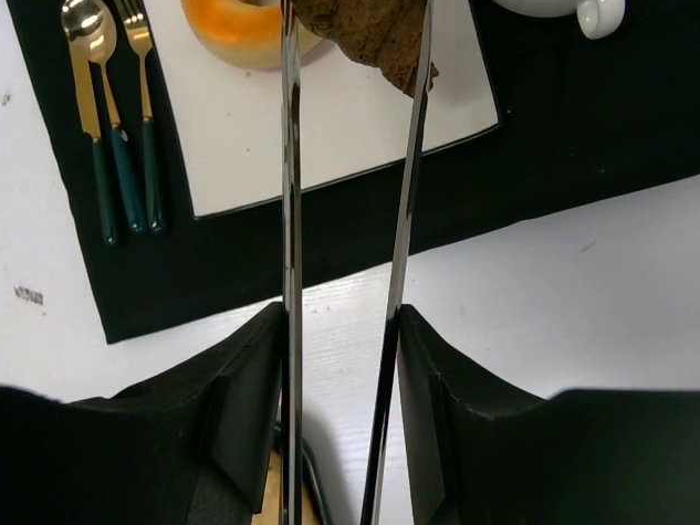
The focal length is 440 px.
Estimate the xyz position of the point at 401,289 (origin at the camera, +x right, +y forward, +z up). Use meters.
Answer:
(0.035, 0.295, -0.018)

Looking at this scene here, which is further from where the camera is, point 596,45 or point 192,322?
point 192,322

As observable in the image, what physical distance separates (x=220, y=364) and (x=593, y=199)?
248 millimetres

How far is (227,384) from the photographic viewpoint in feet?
0.27

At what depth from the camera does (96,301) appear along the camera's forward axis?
0.35 m

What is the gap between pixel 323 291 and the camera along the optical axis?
313 mm

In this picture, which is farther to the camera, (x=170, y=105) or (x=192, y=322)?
(x=192, y=322)

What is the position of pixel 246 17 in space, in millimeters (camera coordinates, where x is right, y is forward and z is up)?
(-62, 258, 148)

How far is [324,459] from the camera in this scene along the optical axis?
0.32 metres

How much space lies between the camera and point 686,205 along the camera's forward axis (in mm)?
253

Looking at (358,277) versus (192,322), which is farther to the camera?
(192,322)

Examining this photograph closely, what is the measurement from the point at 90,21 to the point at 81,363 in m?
0.27

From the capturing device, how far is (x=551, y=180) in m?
0.26

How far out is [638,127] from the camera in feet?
0.79

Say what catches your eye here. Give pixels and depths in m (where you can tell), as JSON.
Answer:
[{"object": "white plate", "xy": [326, 118], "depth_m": 0.285}, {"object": "white cup", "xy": [570, 8]}, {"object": "ring-shaped bread", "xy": [243, 24]}]

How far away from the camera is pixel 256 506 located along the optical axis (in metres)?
0.10

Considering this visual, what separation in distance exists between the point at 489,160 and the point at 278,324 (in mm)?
189

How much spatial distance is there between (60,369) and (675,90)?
0.49m
